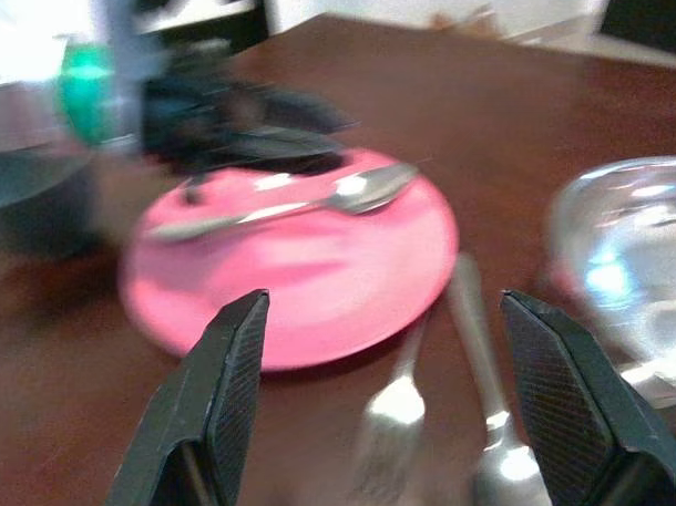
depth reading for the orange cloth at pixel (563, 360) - Not found
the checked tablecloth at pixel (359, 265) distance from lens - Not found
